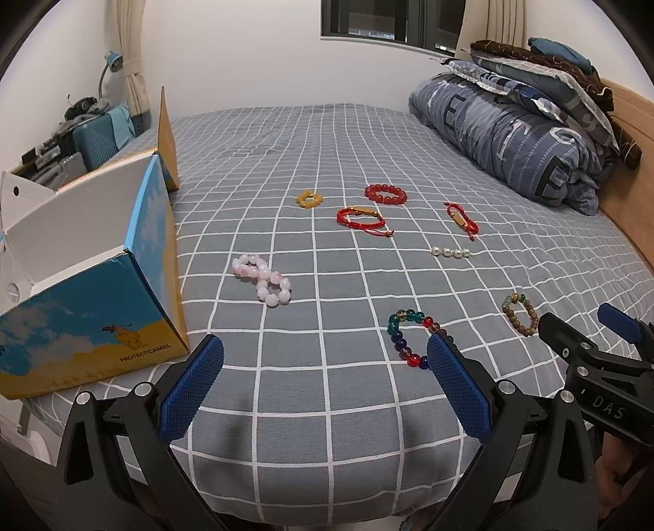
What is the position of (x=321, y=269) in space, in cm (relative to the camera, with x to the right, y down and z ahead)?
(-0.4, 0.2, 26.6)

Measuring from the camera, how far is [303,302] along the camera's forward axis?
0.759 ft

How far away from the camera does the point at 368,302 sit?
0.234 meters

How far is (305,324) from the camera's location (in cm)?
21.1

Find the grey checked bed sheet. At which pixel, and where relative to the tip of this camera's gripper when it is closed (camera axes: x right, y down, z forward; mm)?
(327, 134), offset (8, -503, 664)

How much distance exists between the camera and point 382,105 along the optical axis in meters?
1.043

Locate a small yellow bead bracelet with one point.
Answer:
(309,199)

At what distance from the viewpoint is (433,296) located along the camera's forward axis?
9.52 inches

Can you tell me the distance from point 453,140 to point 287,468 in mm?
1040

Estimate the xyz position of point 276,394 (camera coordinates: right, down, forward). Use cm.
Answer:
(-3.4, 8.9, 15.8)

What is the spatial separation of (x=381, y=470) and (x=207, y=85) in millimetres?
1461

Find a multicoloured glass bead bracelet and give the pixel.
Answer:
[412, 339]

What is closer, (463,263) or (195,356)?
(195,356)

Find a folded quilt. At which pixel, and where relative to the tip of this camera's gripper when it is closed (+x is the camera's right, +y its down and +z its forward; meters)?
[511,134], offset (0.504, -0.395, 0.334)

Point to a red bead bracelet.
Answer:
(386, 193)

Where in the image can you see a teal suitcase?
(102, 134)

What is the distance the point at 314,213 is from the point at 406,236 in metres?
0.135

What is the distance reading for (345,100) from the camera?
102.9 cm

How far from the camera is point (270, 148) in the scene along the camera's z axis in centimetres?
66.1

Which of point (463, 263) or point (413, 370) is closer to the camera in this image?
point (413, 370)

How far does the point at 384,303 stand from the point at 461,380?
0.159m

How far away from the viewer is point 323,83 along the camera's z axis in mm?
969

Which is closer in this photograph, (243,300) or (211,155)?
(243,300)
